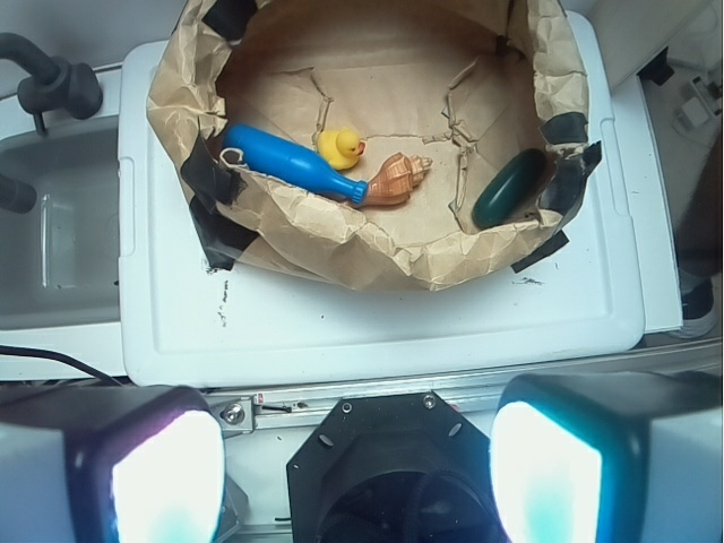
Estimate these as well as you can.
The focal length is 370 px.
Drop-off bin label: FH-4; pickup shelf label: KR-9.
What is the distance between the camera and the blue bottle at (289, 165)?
~10.8 inches.
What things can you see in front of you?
I can see a paper bag holding a bottle, a toy duck, a shell and a smooth dark oval object, all on a white plastic surface beside a sink.
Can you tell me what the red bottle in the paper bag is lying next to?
The bottle is blue, not red.
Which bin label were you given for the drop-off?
The drop-off bin label is FH-4.
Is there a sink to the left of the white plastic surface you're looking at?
Yes, there's a grey sink on the left.
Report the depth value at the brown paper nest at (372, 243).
~7.4 inches.
